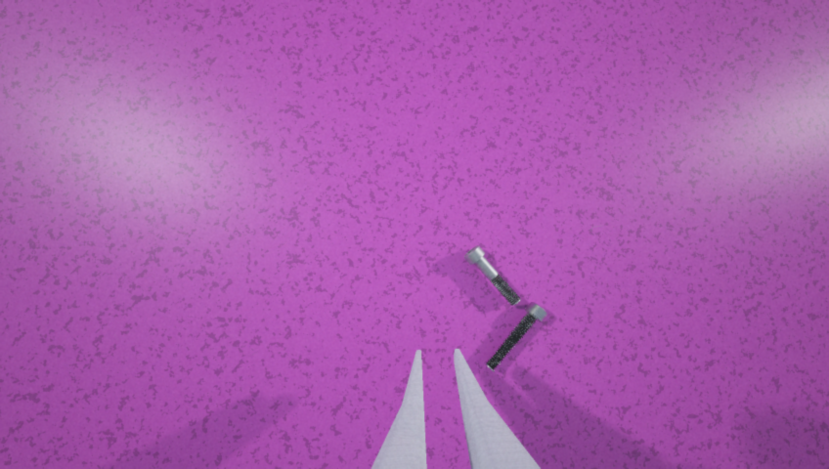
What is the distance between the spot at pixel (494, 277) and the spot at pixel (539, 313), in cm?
3.5

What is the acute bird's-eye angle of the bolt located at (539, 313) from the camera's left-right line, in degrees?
47

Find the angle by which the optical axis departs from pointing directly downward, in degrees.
7

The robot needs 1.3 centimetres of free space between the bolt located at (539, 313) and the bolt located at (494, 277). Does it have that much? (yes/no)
No.

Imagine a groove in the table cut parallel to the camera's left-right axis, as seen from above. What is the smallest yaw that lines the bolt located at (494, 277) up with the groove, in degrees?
49

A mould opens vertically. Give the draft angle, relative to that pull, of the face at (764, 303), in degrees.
90

